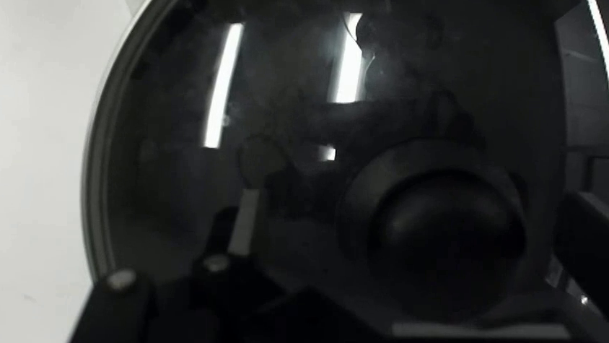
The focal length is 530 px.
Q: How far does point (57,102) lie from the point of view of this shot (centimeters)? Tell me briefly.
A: The depth of point (57,102) is 30.7 cm.
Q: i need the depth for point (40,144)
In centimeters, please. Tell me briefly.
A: Looking through the camera, point (40,144) is about 31.2 cm away.
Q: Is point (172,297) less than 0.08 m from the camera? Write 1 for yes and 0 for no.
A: 0
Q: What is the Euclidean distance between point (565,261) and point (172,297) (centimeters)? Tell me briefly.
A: The distance from point (565,261) to point (172,297) is 11.3 cm.
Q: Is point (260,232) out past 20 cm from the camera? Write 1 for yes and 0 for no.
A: 0
